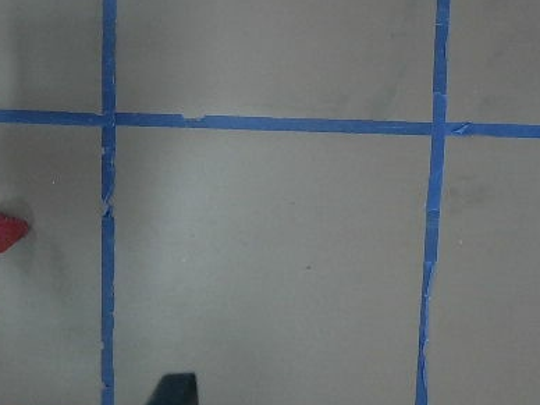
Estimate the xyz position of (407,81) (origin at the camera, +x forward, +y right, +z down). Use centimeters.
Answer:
(46.3, 10.0, -8.9)

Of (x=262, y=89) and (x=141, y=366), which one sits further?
(x=141, y=366)

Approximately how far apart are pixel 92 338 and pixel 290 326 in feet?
0.497

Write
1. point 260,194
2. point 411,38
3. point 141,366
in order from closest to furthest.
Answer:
point 411,38
point 260,194
point 141,366

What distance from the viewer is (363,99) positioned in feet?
1.536

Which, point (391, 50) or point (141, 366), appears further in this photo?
point (141, 366)

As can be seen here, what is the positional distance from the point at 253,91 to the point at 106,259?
17.0cm

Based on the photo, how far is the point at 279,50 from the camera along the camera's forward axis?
0.468 m

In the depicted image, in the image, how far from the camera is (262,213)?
491 mm

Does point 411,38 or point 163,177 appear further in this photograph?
point 163,177

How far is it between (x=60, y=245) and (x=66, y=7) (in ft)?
0.579

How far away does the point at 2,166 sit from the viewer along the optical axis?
1.652 feet

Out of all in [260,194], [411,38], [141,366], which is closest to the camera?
[411,38]

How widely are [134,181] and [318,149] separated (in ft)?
0.456

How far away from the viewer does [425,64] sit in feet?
1.507

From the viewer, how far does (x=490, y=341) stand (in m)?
0.492

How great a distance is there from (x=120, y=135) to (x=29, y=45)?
0.092 metres

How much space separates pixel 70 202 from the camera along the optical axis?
0.503m

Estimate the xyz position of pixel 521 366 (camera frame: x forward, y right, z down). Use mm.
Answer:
(493, 194, 128)

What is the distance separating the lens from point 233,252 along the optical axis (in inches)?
19.62

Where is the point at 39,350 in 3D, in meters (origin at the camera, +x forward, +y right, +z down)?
(0.527, -0.175, 0.112)

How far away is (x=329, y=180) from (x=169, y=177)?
0.391ft

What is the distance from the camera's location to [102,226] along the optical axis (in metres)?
0.504
